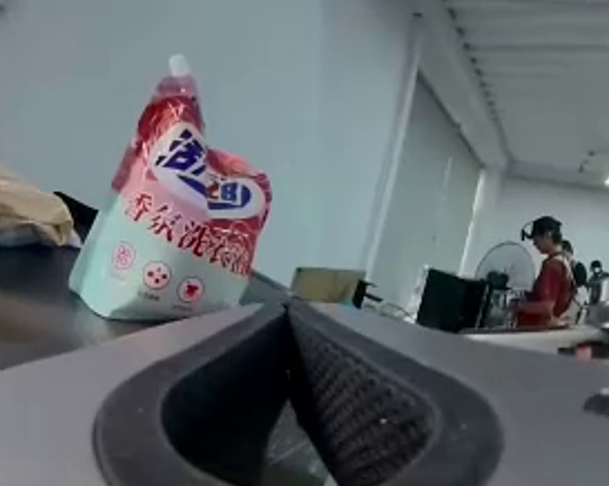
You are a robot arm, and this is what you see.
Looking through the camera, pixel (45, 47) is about 0.566 m away.
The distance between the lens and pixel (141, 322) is 0.278 m.
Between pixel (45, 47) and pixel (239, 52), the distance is 0.613 m.
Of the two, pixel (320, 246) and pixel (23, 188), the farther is pixel (320, 246).
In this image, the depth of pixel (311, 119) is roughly 1.358 m.
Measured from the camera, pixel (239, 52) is 0.982 m away.
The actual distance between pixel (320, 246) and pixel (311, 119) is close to 0.631 m.
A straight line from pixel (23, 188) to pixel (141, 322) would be 0.186 m long.
